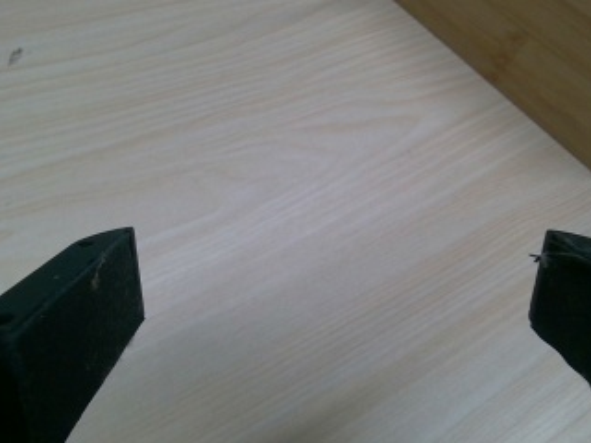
How far is the spot at pixel (501,277) located from the spot at pixel (211,32)?
A. 22.6 cm
B. 45.7 cm
C. 92.4 cm
D. 187.1 cm
Answer: A. 22.6 cm
Measure the spot at pixel (289,336) to the spot at pixel (10,128), straight line.
A. 47.9 cm
B. 17.6 cm
C. 29.0 cm
Answer: B. 17.6 cm
Looking at this photo, would you say the spot at pixel (340,26) is nearer to the camera than the spot at pixel (10,128)?
A. No
B. Yes
Answer: A. No
please estimate depth for the spot at pixel (501,277)
A. 37.2 cm
B. 8.4 cm
C. 17.7 cm
D. 4.0 cm
Answer: C. 17.7 cm
From the camera, how far is the spot at pixel (211,32)?
A. 26.2 cm
B. 15.9 cm
C. 43.0 cm
Answer: A. 26.2 cm
Find the distance between the spot at pixel (514,157) and the camera.
A. 6.3 cm
B. 9.6 cm
C. 21.9 cm
D. 14.5 cm
Answer: C. 21.9 cm
Measure how much further back the spot at pixel (60,161) is relative to the spot at pixel (289,336).
A. 3.8 cm
B. 2.5 cm
Answer: A. 3.8 cm
